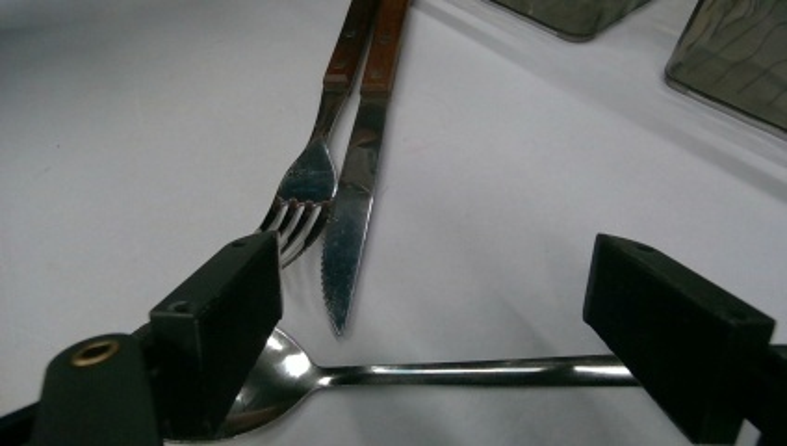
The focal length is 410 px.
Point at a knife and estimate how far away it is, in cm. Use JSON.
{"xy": [351, 210], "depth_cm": 14.5}
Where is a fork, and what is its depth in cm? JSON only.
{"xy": [296, 218], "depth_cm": 14.7}
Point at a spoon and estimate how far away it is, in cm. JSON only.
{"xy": [284, 376], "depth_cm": 11.6}
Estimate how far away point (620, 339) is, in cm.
7.9
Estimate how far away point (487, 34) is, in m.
0.21
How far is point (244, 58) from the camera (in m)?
0.22
